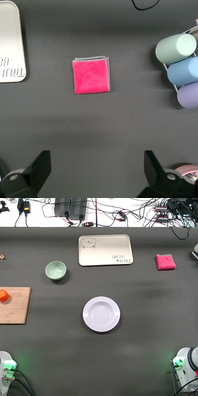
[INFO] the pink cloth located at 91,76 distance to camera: 54 cm.
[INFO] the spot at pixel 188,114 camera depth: 55 cm.
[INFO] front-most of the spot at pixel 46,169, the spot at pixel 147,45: The spot at pixel 46,169.
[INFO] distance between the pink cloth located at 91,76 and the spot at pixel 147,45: 22 cm.
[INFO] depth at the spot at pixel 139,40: 53 cm.
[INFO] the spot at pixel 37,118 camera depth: 60 cm.
